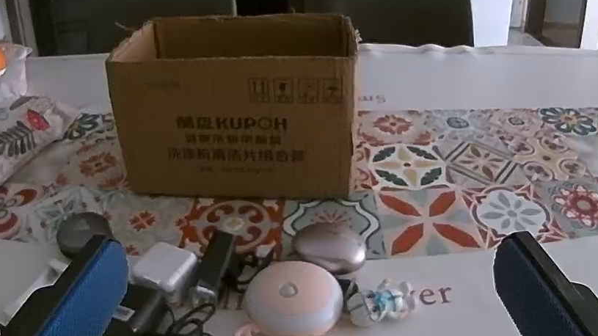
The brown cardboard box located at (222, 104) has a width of twenty-three centimetres.
